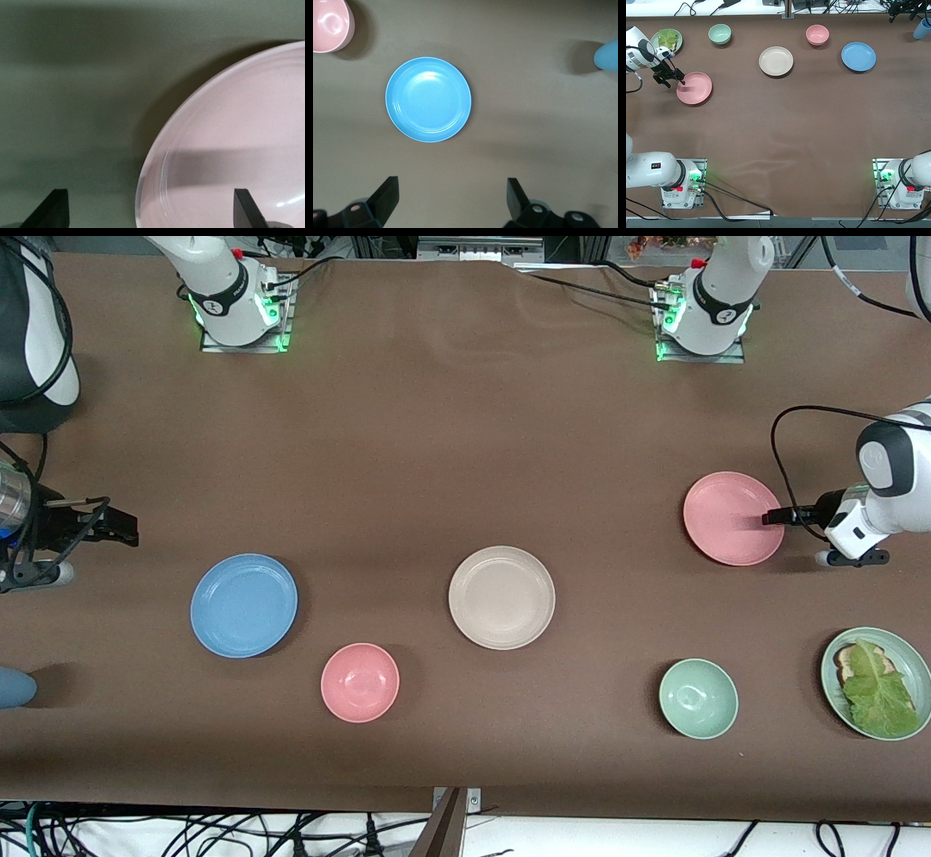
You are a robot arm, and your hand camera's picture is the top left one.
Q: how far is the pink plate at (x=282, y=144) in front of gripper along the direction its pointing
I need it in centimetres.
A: Something like 2.6 centimetres.
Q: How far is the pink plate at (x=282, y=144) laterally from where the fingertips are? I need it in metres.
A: Looks like 0.087 metres right.
